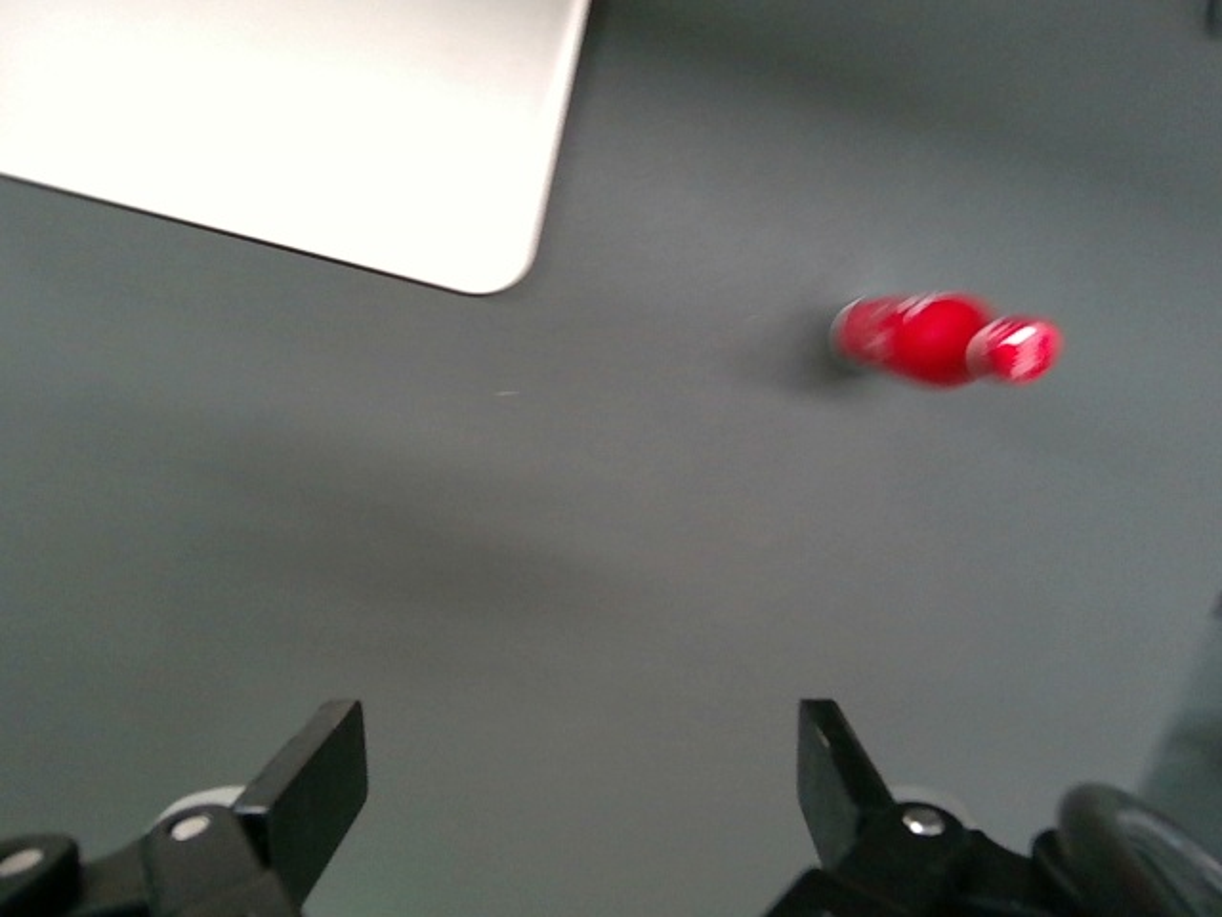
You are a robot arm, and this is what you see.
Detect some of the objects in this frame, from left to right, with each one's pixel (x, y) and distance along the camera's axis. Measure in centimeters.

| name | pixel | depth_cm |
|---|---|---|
| silver laptop | [419, 140] | 44.9 |
| red bottle | [934, 339] | 34.6 |

